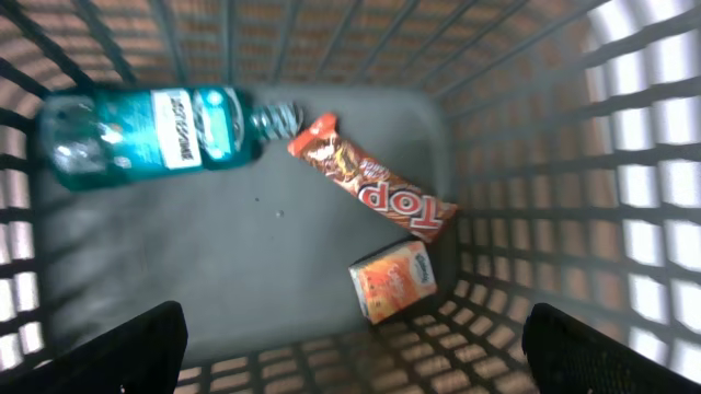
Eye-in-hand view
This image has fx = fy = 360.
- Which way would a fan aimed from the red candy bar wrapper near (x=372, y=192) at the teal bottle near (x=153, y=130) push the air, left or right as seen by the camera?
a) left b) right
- a
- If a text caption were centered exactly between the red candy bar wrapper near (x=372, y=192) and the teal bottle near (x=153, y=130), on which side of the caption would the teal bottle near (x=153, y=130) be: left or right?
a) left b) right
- a
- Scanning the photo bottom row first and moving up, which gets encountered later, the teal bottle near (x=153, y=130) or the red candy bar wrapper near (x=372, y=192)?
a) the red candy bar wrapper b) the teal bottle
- b
